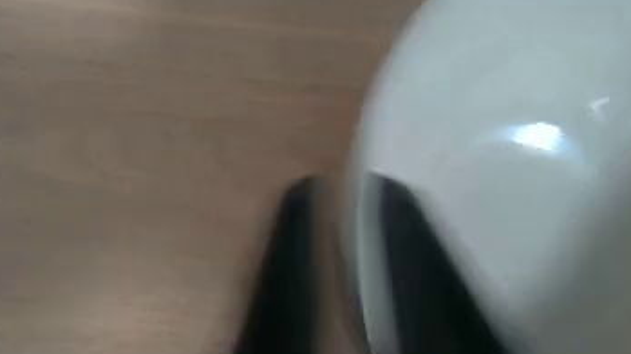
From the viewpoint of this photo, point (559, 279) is 0.153 meters away.
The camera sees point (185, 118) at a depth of 0.144 meters.
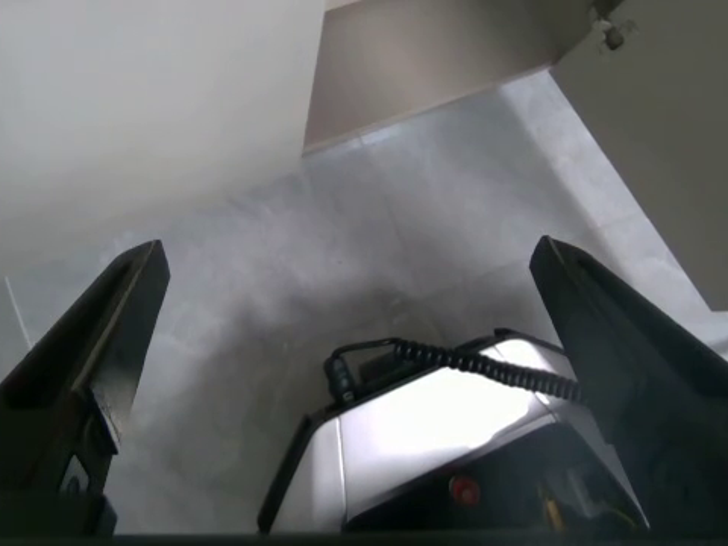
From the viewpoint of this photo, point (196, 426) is 0.663 meters away.
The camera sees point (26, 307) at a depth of 0.626 meters.
